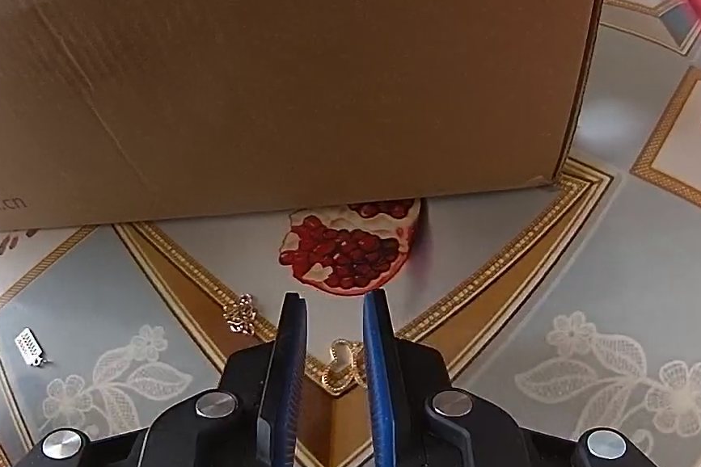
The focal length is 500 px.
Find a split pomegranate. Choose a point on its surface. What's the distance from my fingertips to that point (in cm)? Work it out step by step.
Where the fingertips would meet: at (342, 326), depth ≈ 12.9 cm
Split pomegranate: at (348, 250), depth ≈ 16.7 cm
Ahead = object depth - fingertip depth = 16.7 - 12.9 = 3.8 cm
Right of the fingertips ≈ 0.2 cm
Down from the fingertips ≈ -1.6 cm
Distance = sqrt(ahead^2 + right^2 + down^2) = sqrt(3.8^2 + 0.2^2 + (-1.6)^2) = 4.1 cm
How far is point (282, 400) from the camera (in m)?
0.081
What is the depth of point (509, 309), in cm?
14.4
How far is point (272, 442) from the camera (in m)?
0.071
